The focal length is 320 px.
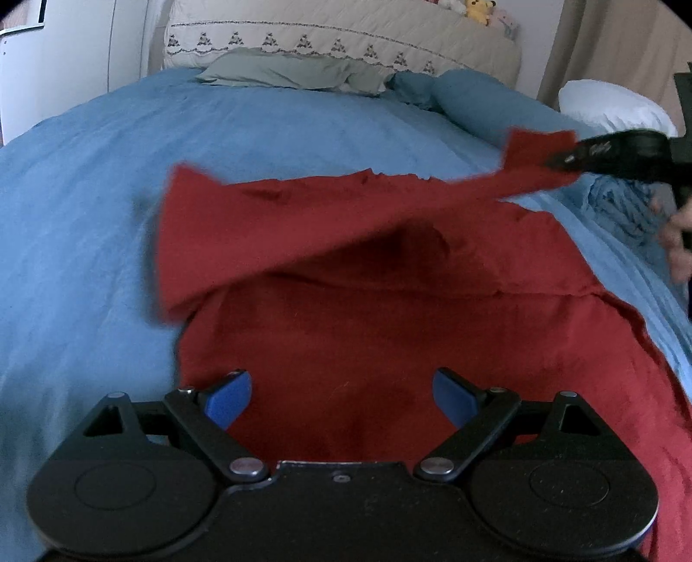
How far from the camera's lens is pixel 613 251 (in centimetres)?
41.1

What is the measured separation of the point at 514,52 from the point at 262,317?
1.884 m

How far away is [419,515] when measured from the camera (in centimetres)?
4.3

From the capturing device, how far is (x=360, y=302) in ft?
0.632

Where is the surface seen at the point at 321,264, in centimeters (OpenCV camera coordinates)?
(-1.6, -1.3, 20.8)

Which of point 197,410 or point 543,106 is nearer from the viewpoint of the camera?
point 197,410

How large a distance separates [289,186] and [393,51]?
1.321 m

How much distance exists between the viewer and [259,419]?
129 mm

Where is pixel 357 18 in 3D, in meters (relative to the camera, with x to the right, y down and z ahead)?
(0.047, -1.166, 1.033)

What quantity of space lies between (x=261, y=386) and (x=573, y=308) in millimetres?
258

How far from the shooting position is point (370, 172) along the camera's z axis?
352 mm

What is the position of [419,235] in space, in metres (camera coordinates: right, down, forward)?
(0.061, -0.041, 0.259)

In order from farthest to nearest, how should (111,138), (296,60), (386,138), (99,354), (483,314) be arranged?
(296,60)
(386,138)
(111,138)
(483,314)
(99,354)

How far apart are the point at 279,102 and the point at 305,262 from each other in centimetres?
57.7

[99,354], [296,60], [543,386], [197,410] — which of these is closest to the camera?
[197,410]

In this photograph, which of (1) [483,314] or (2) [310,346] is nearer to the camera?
(2) [310,346]

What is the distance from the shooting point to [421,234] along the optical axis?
0.853 feet

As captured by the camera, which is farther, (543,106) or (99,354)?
(543,106)

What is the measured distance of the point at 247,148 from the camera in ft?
1.148

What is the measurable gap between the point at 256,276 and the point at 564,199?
599mm

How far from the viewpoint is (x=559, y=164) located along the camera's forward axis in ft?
0.684

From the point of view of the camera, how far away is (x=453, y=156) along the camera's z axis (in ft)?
1.741

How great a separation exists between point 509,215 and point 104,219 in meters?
0.430
